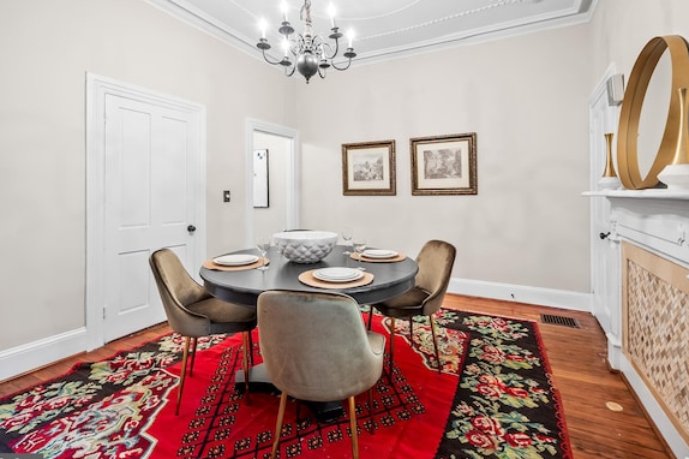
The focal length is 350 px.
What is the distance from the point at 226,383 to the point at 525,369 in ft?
6.42

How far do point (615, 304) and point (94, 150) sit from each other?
3.96 metres

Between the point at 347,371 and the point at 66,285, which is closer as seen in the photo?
the point at 347,371

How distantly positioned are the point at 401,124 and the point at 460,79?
2.72ft

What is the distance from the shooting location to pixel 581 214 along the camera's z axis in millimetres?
3508

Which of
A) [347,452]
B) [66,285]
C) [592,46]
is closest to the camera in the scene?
[347,452]

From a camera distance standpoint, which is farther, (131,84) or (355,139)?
(355,139)

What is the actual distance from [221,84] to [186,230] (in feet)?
5.41

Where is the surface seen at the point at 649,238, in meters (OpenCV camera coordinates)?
(1.53, 0.04, 1.74)

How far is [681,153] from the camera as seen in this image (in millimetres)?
1340

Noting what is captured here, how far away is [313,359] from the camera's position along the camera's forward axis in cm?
131

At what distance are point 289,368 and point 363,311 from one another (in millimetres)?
2210

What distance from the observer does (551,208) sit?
3.63 m

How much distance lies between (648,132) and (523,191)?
176 cm

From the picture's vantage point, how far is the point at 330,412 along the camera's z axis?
1843 mm

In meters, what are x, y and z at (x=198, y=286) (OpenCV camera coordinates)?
(-0.96, 0.37, 2.29)

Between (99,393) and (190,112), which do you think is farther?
(190,112)

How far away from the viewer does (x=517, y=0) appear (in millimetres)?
3270

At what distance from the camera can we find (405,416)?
185 centimetres

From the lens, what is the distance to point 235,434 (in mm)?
1716

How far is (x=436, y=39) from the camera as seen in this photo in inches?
158

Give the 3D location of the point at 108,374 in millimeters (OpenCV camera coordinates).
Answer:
(-1578, 966, 2335)

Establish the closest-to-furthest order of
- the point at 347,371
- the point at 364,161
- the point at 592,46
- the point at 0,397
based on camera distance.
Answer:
1. the point at 347,371
2. the point at 0,397
3. the point at 592,46
4. the point at 364,161
